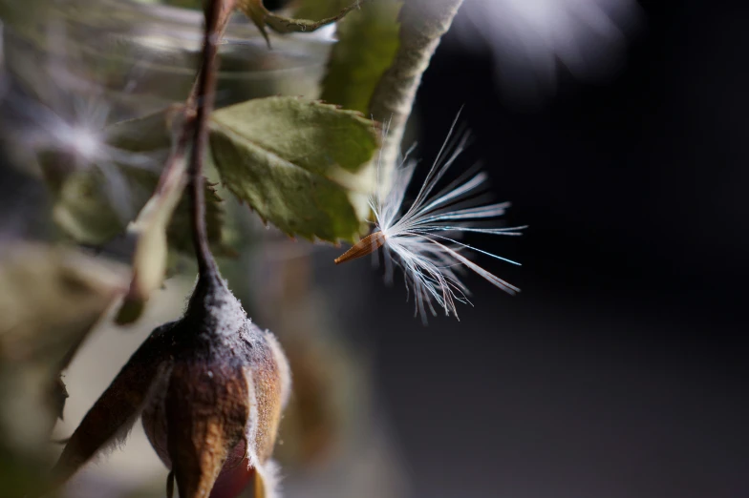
Q: Work out how far the green leaf near (298, 164) is from the camera's viewpoint.
A: 10.7 centimetres
Q: Give an estimate of the distance between the brown seed stalk near (363, 247) and the green leaf near (298, 164).
A: 1.4 centimetres
Q: Is the withered petal near (113, 407) set back farther from the camera than the white feathery seed near (433, 231)?
A: no
Q: Of the spot at pixel (130, 139) and the brown seed stalk near (363, 247), which lies nearer to the camera?
A: the brown seed stalk near (363, 247)
